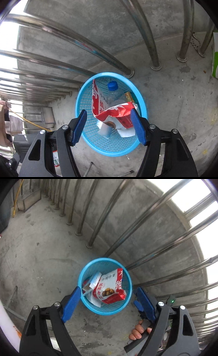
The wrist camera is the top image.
What gripper opening do I need for the blue cap at column 112, row 85? -> 0.031 metres.
How far is the blue cap at column 112, row 85 from me, looking through this camera? -> 0.250 metres.
